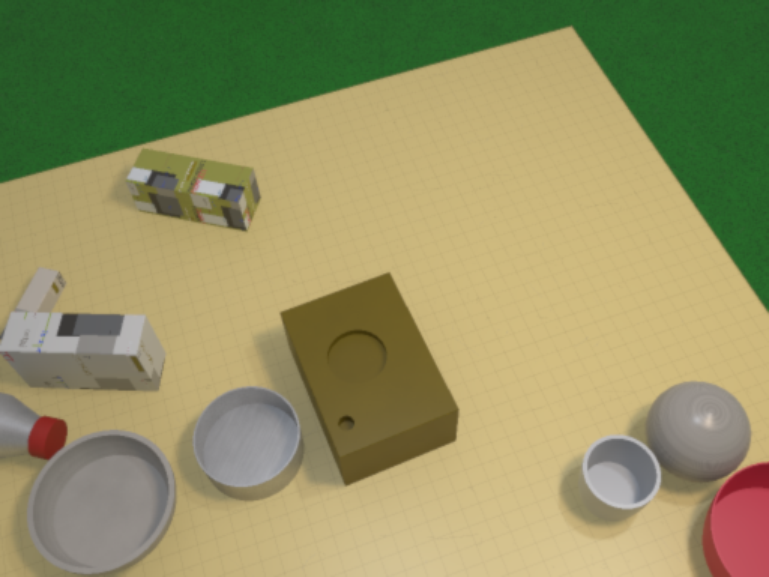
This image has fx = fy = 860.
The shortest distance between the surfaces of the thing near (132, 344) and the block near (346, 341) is 97mm.
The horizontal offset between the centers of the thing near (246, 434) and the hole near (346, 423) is 72mm.
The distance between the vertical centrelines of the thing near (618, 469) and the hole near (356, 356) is 195mm.
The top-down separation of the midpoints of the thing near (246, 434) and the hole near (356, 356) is 92mm.
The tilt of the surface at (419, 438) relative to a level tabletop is 90°.
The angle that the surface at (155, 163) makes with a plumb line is 90°.
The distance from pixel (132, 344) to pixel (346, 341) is 152mm.
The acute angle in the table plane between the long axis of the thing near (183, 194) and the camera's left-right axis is 14°.
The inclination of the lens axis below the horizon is 58°.
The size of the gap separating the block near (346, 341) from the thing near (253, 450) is 15mm.
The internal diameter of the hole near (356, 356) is 42mm.
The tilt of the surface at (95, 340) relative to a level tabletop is 0°.
